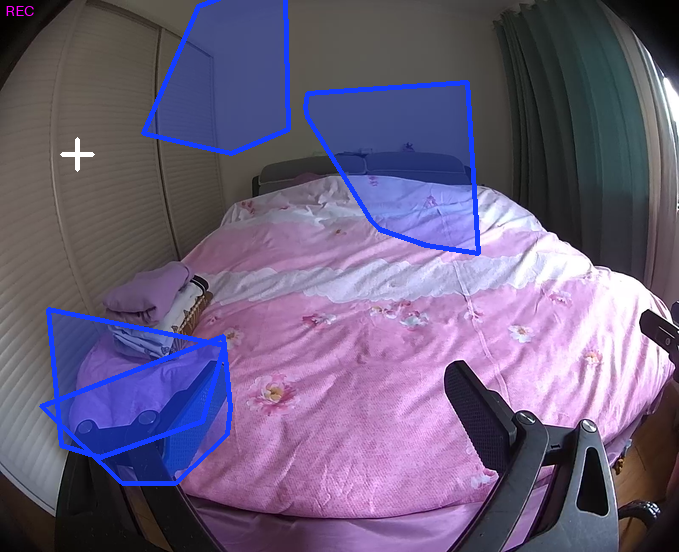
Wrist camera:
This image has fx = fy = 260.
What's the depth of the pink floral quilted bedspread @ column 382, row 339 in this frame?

The pink floral quilted bedspread @ column 382, row 339 lies at roughly 48 cm from the camera.

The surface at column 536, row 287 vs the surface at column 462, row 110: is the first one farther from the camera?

nope

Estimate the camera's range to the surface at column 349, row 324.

The surface at column 349, row 324 has a depth from the camera of 52 cm.

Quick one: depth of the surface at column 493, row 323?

Measured from the camera, the surface at column 493, row 323 is 48 cm away.

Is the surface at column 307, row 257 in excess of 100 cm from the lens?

nope

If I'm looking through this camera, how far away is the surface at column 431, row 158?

From where the picture was taken, the surface at column 431, row 158 is about 197 cm away.

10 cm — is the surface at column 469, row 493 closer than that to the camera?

nope

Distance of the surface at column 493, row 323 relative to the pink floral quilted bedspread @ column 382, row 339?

The pink floral quilted bedspread @ column 382, row 339 and the surface at column 493, row 323 sit about 25 cm from each other.

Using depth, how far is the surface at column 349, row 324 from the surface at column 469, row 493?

The segment joining the surface at column 349, row 324 and the surface at column 469, row 493 has a length of 38 cm.

